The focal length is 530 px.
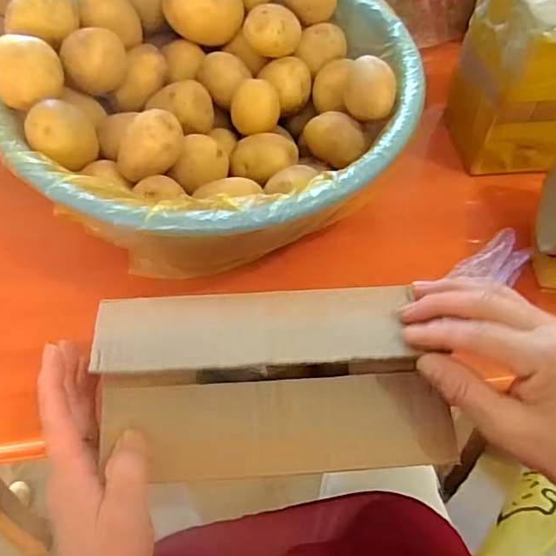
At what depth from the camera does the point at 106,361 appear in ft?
0.963

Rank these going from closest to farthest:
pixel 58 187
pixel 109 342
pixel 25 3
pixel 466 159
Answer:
1. pixel 109 342
2. pixel 58 187
3. pixel 25 3
4. pixel 466 159

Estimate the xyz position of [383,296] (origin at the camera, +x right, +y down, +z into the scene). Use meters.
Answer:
(0.065, 0.013, 0.332)

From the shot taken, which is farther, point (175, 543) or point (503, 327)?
point (175, 543)

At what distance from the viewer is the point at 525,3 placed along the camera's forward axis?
40.7cm

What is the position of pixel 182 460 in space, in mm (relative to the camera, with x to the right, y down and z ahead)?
(-56, 106, 296)

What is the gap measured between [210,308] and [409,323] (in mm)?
120

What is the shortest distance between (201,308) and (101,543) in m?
0.140

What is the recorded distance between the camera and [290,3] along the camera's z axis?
481 mm

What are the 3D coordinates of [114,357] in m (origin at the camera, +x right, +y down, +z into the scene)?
(-0.095, 0.047, 0.296)

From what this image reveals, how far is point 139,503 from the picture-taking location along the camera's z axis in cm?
27.5

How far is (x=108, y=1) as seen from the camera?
0.439 metres

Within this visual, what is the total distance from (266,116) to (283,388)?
0.236 meters

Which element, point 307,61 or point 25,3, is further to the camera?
point 307,61

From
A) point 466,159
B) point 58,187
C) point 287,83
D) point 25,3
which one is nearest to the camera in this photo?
point 58,187

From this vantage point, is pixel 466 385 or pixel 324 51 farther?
pixel 324 51

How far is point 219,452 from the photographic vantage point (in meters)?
0.304

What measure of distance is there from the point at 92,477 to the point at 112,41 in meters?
0.321

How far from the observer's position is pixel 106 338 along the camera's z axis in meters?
0.304

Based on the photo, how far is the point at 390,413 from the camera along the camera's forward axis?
319 mm

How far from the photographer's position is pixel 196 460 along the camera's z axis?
299 millimetres

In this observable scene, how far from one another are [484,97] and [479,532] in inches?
22.62

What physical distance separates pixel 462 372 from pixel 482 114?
285 mm
